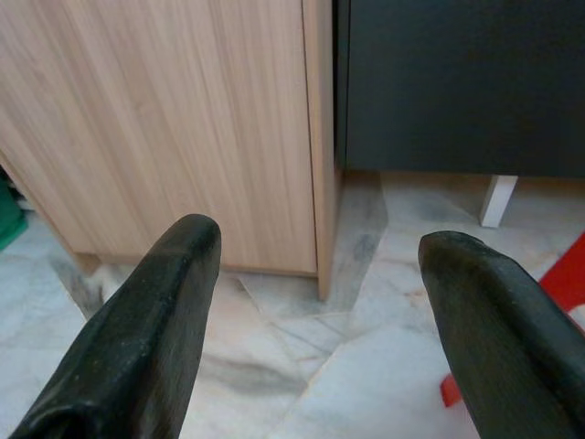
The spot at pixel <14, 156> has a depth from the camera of 62.4 cm.
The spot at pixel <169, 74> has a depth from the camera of 47.0 cm.
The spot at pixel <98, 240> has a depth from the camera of 74.4 cm.
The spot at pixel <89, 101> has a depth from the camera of 51.9 cm.
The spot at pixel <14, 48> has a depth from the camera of 48.3 cm.
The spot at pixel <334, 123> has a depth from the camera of 65.6 cm.
